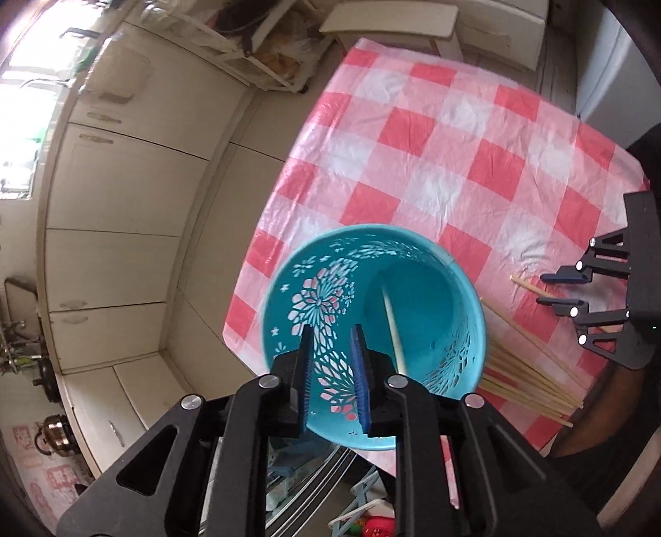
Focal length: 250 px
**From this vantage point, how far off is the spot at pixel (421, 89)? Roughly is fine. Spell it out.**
twenty-five centimetres

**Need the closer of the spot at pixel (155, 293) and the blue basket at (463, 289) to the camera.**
the blue basket at (463, 289)

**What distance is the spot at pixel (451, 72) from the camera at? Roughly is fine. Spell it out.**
twenty-three centimetres

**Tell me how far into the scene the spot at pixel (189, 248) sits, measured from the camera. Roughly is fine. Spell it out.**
one hundred eleven centimetres

